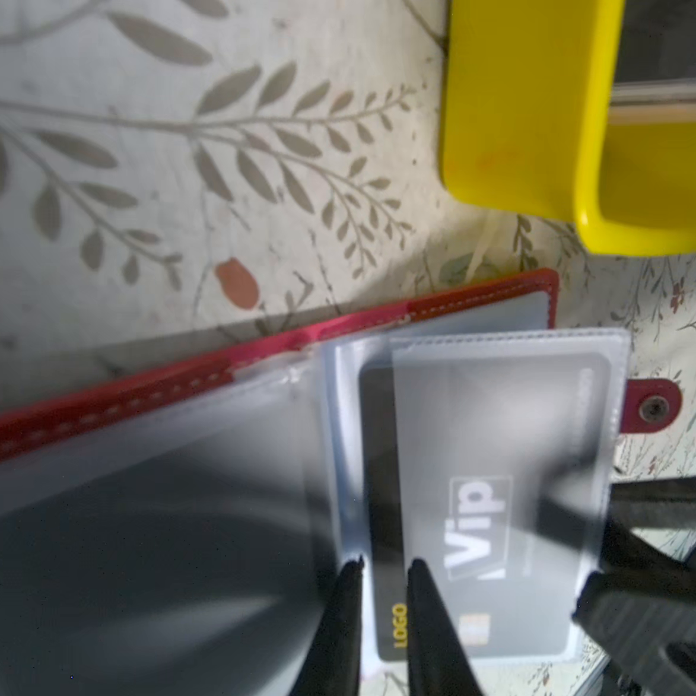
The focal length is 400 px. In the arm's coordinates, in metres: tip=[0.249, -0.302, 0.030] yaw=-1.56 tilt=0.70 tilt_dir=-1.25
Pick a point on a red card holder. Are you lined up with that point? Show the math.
Red card holder: at (60, 419)
Going straight down, the gripper lands at: (381, 582)
Offset right in the picture ≈ -0.052 m
Offset up in the picture ≈ 0.051 m
Picture right, in the arm's axes = (cos(yaw), sin(yaw)) = (cos(-1.56), sin(-1.56)) = (0.011, -1.000)
Picture up, in the arm's axes = (-sin(yaw), cos(yaw)) = (1.000, 0.011)
Move = offset right × picture right + offset up × picture up = -0.052 × (0.011, -1.000) + 0.051 × (1.000, 0.011) = (0.050, 0.053) m
New position = tip + move = (0.249, -0.302) + (0.050, 0.053) = (0.299, -0.249) m
Distance to move = √(0.050² + 0.053²) = 0.073 m
Lined up (within 0.02 m)? 0.073 ≥ 0.02, so no
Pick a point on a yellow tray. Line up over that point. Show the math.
Yellow tray: at (523, 123)
Going straight down, the gripper lands at: (381, 582)
Offset right in the picture ≈ 0.019 m
Offset up in the picture ≈ 0.092 m
Picture right, in the arm's axes = (cos(yaw), sin(yaw)) = (cos(-1.56), sin(-1.56)) = (0.011, -1.000)
Picture up, in the arm's axes = (-sin(yaw), cos(yaw)) = (1.000, 0.011)
Move = offset right × picture right + offset up × picture up = 0.019 × (0.011, -1.000) + 0.092 × (1.000, 0.011) = (0.092, -0.018) m
New position = tip + move = (0.249, -0.302) + (0.092, -0.018) = (0.341, -0.320) m
Distance to move = √(0.092² + (-0.018)²) = 0.094 m
Lined up already (within 0.02 m)? 0.094 ≥ 0.02, so no
